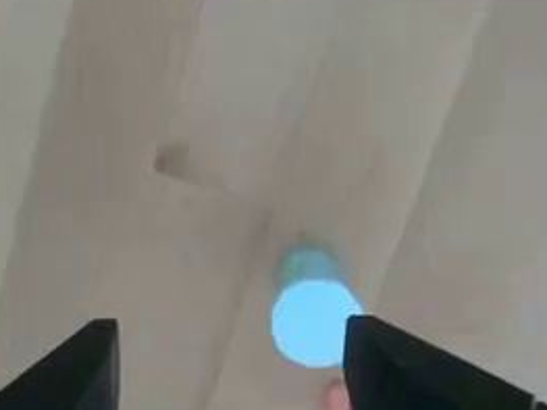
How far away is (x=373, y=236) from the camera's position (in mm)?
252

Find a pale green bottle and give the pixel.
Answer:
(310, 315)

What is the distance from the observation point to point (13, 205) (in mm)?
253

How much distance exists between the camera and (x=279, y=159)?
0.250 meters

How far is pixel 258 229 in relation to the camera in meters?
0.252

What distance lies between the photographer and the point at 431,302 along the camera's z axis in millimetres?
254

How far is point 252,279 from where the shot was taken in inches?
10.01

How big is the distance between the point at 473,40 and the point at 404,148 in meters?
0.042

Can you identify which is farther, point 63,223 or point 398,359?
point 63,223

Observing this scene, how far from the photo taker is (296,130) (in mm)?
249

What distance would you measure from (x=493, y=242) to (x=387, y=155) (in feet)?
0.160

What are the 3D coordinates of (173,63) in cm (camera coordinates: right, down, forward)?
(-3.7, -5.2, 24.7)

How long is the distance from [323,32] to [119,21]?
7.4 centimetres

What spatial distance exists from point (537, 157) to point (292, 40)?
9.4 centimetres

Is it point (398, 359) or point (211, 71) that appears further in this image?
point (211, 71)

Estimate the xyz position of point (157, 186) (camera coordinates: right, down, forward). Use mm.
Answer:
(-44, -7, 251)

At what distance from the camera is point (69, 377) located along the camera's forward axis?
80 mm

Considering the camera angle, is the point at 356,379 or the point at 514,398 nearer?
the point at 514,398
